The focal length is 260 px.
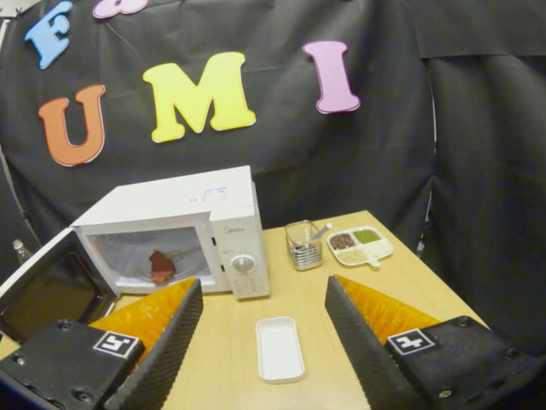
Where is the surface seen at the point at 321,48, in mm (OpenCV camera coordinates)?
(178, -594, 670)

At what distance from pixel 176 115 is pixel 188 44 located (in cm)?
29.4

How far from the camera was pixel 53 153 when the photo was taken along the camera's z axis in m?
0.64

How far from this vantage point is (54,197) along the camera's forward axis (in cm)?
71.4

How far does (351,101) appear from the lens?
0.75 meters

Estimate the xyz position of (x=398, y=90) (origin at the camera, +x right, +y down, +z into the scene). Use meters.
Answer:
(0.475, -0.461, 0.734)

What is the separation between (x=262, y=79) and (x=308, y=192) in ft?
1.55

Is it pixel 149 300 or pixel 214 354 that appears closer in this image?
pixel 149 300

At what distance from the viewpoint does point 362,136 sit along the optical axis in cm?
80.4

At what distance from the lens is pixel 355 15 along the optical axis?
60.4 centimetres

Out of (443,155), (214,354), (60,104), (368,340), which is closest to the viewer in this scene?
(368,340)

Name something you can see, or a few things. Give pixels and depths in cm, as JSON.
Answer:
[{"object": "tray", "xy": [280, 348], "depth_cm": 38.1}, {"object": "microwave", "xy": [190, 210], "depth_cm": 43.5}]

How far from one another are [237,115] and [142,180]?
0.42 m

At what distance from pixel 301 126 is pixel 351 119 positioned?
0.18m

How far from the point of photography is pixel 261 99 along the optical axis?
0.74 m

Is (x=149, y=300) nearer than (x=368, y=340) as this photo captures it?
No

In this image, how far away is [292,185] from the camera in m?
0.85

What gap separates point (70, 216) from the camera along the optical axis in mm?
755
